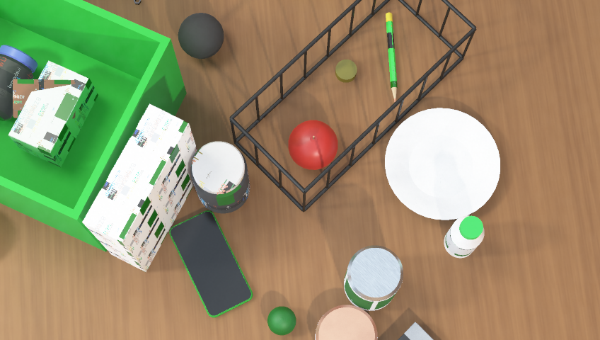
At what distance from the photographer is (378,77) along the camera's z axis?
164.0cm

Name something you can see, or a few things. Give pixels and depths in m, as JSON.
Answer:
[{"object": "jar", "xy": [221, 177], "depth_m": 1.470}, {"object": "bottle", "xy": [464, 236], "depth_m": 1.476}]

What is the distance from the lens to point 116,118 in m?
1.618

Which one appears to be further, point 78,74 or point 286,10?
point 286,10

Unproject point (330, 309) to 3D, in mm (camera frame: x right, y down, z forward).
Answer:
(42, 192, 1522)

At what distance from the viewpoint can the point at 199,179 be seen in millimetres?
1469

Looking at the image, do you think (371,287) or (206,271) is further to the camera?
(206,271)

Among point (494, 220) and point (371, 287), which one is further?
point (494, 220)

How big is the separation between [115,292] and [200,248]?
0.438 feet

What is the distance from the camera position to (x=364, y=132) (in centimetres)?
149.1

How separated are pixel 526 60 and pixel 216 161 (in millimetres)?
502

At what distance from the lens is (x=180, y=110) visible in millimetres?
1625

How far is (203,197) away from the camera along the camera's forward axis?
1520 millimetres

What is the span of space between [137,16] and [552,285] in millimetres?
723

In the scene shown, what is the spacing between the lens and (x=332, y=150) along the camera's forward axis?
5.114 feet

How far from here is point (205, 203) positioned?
5.096ft

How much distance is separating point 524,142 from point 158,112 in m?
0.555

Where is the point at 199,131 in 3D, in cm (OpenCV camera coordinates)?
(-14.7, -5.6, 161.7)
